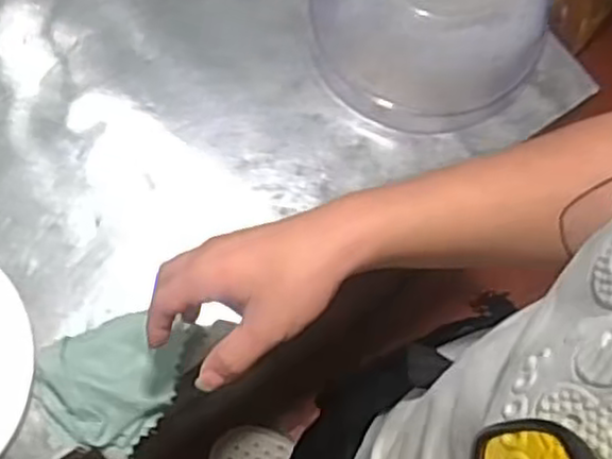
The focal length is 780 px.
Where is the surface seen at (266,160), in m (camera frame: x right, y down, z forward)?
(-0.041, -0.063, 0.747)

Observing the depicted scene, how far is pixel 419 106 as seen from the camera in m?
0.76

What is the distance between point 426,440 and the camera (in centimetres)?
38.6

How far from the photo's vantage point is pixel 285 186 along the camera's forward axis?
73.7cm

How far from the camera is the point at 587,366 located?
0.28 meters

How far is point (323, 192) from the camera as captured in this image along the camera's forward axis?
742 millimetres

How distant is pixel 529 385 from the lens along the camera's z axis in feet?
1.00

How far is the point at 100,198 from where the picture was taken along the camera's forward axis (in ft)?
2.35

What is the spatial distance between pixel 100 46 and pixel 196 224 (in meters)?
0.22

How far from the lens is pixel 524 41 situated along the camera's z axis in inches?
28.42

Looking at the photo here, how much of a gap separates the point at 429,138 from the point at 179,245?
0.855 ft

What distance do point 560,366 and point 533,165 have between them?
0.685ft

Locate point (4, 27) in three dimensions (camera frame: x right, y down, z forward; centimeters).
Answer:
(-30.0, -19.8, 76.6)

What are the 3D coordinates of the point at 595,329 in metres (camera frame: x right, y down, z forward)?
(0.104, 0.038, 0.292)

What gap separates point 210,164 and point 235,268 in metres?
0.28

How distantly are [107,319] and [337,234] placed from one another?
29.9 cm

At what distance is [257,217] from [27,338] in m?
0.23

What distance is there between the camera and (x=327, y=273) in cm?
46.6
